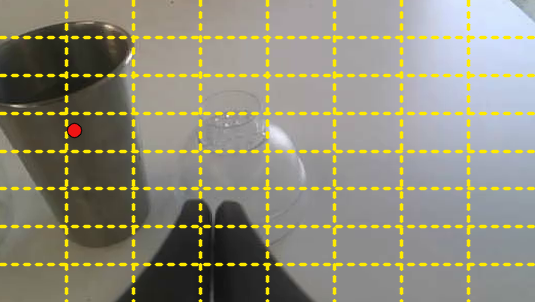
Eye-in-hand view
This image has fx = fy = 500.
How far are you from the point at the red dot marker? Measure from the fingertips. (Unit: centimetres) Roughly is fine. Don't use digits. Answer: sixteen centimetres
